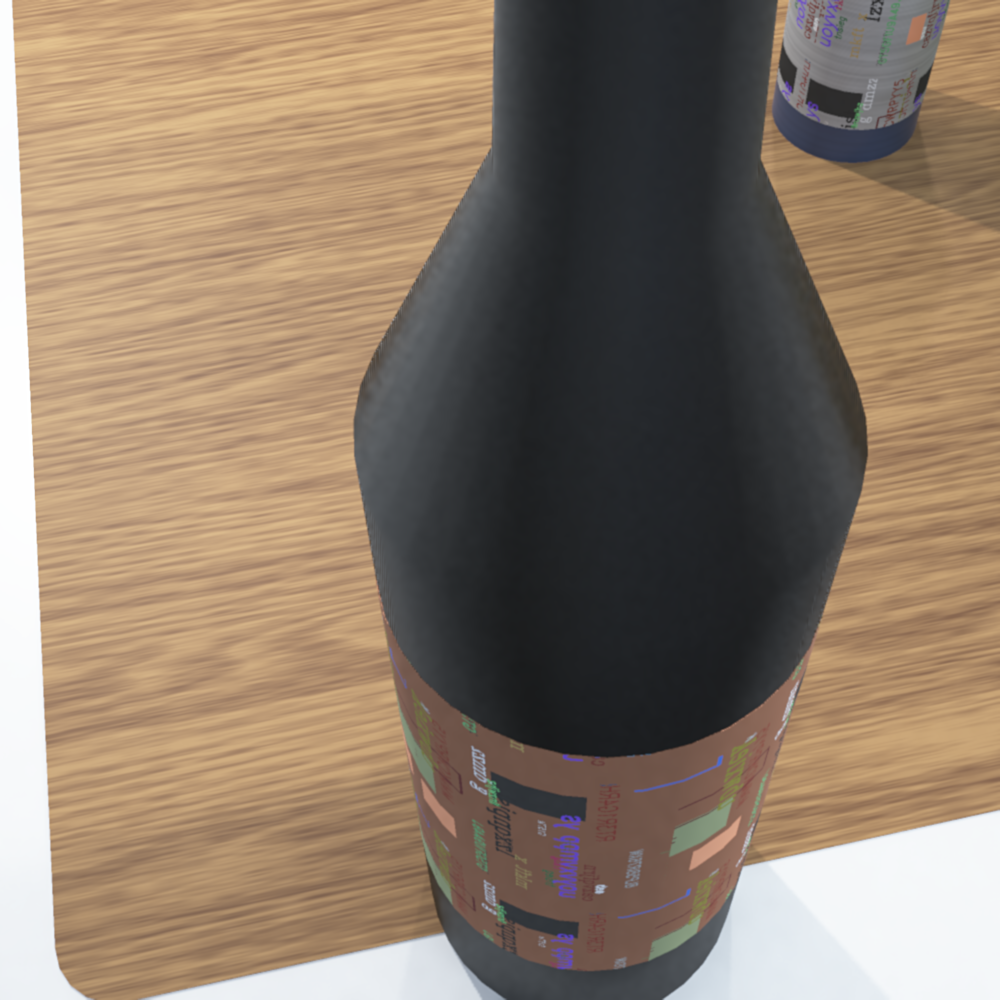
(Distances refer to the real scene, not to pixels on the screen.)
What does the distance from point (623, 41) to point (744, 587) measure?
0.080 metres

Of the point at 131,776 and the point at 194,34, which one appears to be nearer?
the point at 131,776

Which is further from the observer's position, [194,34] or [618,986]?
[194,34]

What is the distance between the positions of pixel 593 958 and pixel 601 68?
216 millimetres

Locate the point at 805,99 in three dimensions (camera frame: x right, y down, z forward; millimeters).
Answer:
(103, -135, 500)

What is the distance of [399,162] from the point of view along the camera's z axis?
1.700 ft

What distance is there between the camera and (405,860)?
376mm

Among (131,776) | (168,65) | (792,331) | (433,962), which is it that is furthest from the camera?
(168,65)

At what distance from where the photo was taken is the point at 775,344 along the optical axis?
184 mm

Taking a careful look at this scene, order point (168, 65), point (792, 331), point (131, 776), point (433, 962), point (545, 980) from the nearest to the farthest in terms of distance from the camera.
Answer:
1. point (792, 331)
2. point (545, 980)
3. point (433, 962)
4. point (131, 776)
5. point (168, 65)

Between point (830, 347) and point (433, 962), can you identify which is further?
point (433, 962)

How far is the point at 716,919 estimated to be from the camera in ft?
1.090

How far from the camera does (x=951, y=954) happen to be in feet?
1.181

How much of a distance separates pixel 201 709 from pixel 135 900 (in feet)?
0.176

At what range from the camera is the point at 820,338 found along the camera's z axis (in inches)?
7.72

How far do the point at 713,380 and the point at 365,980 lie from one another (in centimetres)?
23.0

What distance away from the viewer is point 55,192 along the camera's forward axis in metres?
0.514

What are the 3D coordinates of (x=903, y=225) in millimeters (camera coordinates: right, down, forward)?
(135, -92, 496)

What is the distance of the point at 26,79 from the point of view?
547 millimetres

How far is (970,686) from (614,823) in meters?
0.184

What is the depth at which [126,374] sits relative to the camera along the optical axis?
1.533 ft

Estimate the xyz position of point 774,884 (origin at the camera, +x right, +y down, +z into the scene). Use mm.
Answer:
(69, 96, 371)

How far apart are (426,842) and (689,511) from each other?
0.156 meters
